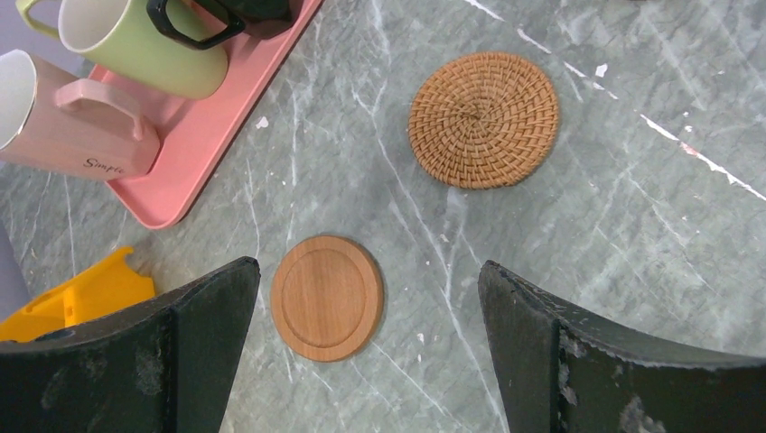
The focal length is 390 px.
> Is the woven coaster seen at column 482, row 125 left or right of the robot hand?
right
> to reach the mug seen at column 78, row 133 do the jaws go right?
no
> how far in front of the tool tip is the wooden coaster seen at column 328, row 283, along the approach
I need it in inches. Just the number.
2.4
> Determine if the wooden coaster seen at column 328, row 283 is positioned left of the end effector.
yes
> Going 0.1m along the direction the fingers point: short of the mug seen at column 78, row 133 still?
yes
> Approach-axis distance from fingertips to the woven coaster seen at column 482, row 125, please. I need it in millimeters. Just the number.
132
